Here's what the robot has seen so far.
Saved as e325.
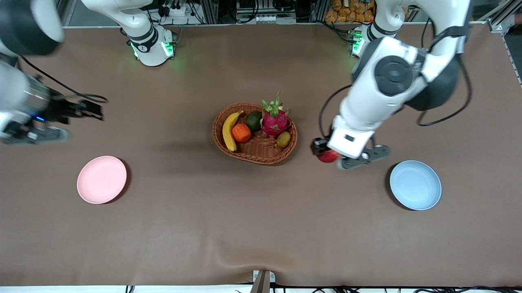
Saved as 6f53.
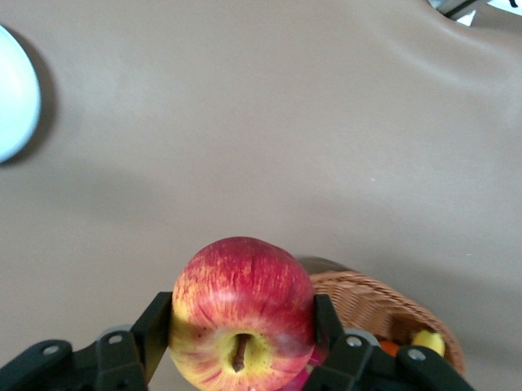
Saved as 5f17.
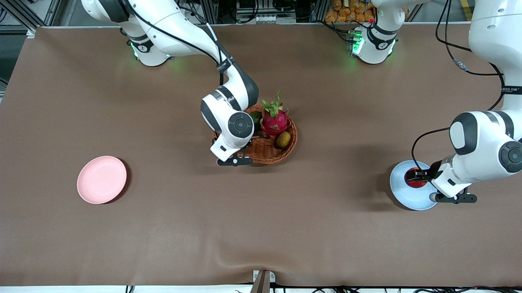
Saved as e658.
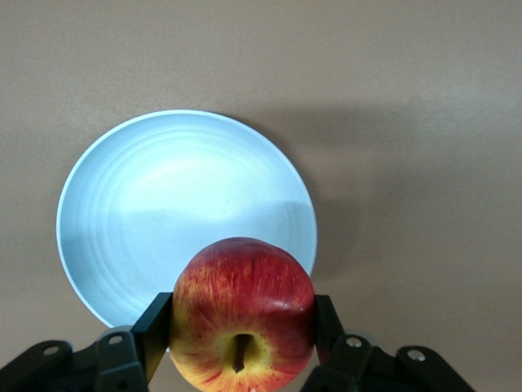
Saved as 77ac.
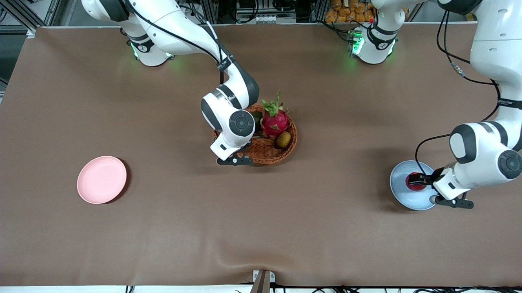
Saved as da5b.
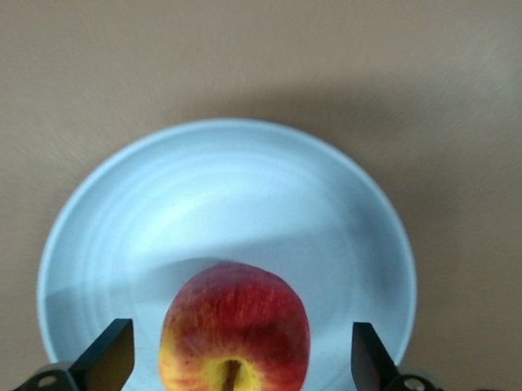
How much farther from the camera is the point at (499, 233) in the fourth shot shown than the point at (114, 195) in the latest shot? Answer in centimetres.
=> 8.9 centimeters
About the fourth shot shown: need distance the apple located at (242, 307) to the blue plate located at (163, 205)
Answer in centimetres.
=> 15.6 centimeters
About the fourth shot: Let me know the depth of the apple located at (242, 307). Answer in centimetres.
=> 12.5 centimeters
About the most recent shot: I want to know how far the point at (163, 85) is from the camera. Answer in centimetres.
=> 20.1 centimeters
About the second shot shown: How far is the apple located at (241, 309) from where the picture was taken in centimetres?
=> 12.5 centimeters
